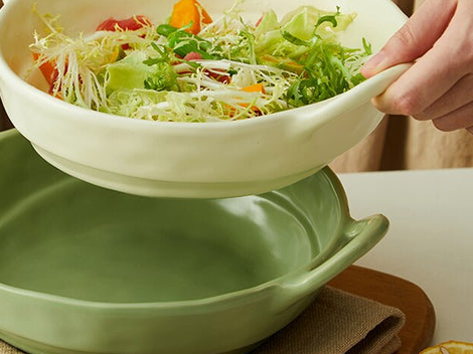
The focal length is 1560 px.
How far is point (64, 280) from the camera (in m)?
0.771
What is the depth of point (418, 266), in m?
0.824
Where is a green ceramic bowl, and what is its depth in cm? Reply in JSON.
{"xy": [121, 256], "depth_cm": 79.1}
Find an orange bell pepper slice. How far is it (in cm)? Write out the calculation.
Position in the image: (189, 15)
Opposite edges: (173, 8), (209, 22)
Size in pixels = sqrt((209 - 173)**2 + (22 - 8)**2) = 39 px
True size ~ 2.0 cm
Distance from the camera = focal length * true size / size in pixels = 1560 * 2.0 / 39 = 80.0 cm
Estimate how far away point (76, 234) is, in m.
0.812
